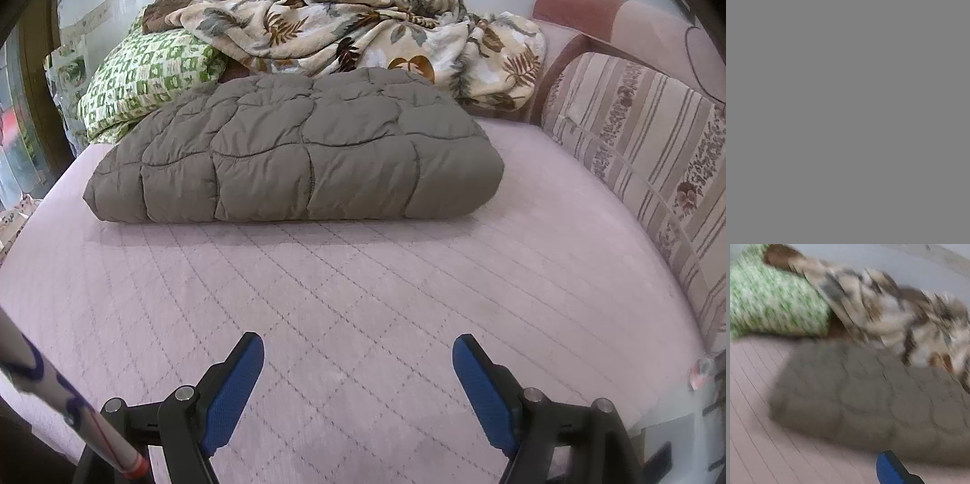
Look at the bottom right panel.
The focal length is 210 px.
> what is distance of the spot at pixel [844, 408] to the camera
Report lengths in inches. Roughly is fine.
14in
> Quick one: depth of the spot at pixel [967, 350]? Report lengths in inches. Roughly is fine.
32in
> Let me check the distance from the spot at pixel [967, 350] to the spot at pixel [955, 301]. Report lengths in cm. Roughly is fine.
25cm
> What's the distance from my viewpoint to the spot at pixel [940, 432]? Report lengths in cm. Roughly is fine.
39cm
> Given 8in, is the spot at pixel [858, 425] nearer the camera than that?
No
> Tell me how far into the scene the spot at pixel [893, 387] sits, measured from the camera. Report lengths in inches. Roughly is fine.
18in
